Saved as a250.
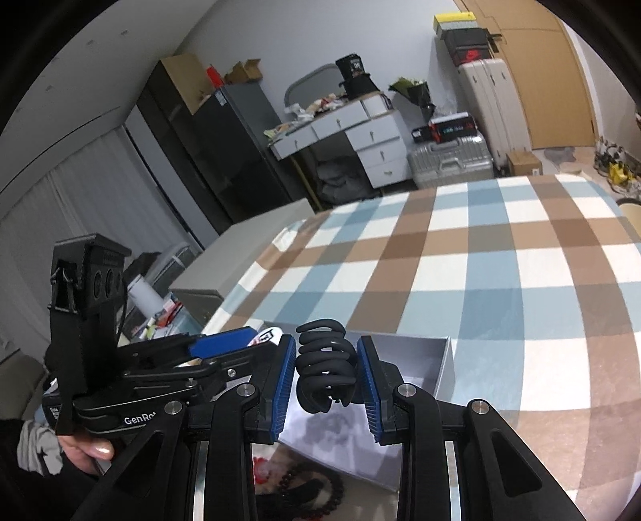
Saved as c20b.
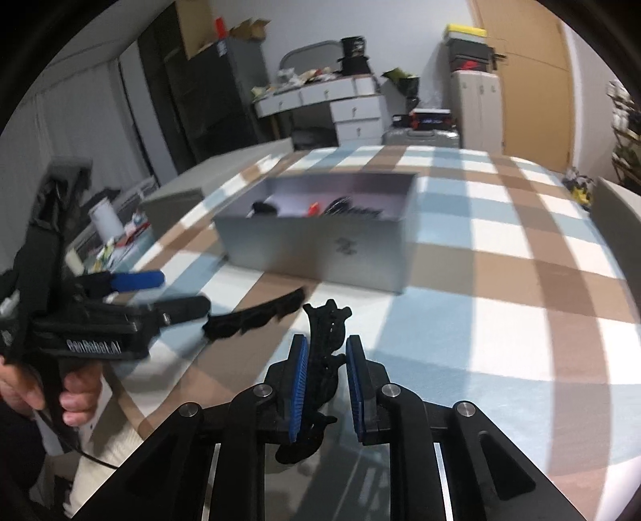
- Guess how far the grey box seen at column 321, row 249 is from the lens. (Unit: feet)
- 0.6 feet.
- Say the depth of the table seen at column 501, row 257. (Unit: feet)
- 0.6 feet.
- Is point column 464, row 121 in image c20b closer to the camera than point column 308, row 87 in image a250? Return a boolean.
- True
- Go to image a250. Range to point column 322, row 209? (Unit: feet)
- 6.7 feet.
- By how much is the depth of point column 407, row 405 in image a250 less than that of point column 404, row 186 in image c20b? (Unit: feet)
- 0.5 feet.
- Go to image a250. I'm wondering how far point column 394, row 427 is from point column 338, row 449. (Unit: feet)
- 0.5 feet.
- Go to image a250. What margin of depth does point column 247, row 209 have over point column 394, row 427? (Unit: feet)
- 7.2 feet.
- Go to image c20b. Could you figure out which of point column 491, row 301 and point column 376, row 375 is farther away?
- Point column 491, row 301.
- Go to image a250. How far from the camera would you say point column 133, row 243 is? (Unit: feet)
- 7.8 feet.
